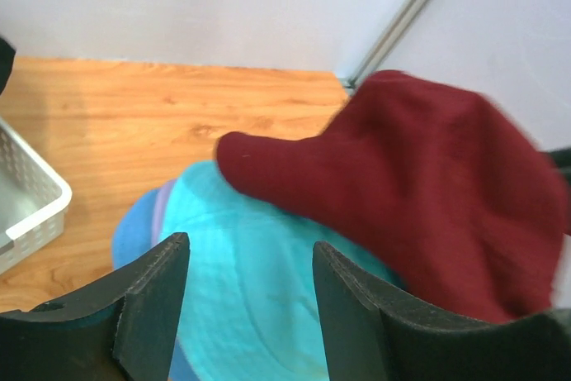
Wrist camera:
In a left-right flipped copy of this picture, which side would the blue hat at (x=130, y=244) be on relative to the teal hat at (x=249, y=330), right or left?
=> right
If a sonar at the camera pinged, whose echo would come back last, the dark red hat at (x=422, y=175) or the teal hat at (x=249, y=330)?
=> the teal hat
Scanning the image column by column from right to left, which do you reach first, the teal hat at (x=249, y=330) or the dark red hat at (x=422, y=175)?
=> the dark red hat
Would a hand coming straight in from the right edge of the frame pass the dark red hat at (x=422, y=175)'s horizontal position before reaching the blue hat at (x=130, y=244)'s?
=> yes
